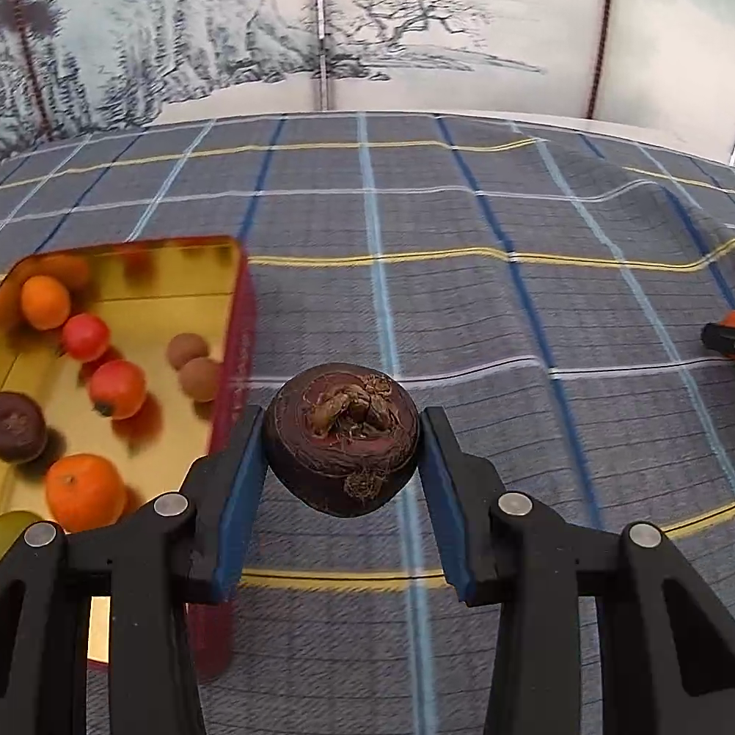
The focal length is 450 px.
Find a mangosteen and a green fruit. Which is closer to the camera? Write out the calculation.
Mangosteen: at (340, 432), depth ≈ 9.9 cm
Green fruit: at (10, 524), depth ≈ 14.0 cm
Depths: 9.9 < 14.0
Closer: mangosteen
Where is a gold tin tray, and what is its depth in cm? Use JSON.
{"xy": [157, 290], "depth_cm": 29.2}
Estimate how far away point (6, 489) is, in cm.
18.3
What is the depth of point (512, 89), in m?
0.683
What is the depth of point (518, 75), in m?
0.667
